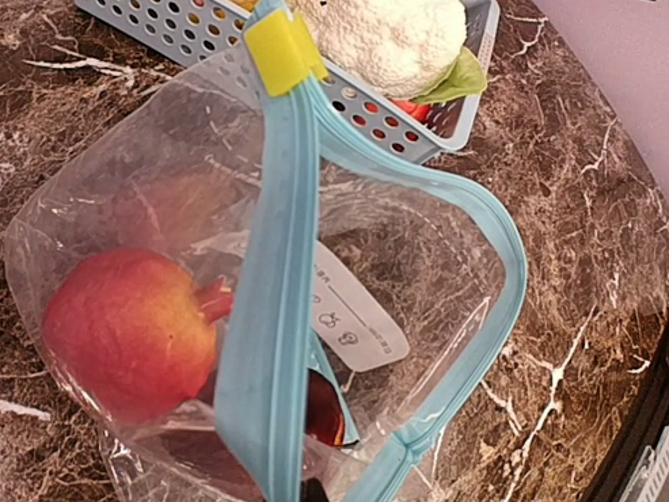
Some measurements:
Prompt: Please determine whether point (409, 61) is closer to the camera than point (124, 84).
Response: yes

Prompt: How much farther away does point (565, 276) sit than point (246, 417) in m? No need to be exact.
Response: approx. 0.34 meters

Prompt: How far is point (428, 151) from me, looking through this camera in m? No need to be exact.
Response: approx. 0.26 meters

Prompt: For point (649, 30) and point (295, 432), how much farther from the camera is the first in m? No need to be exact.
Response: approx. 0.46 meters

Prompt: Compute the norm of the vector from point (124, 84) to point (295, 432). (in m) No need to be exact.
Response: approx. 0.28 meters

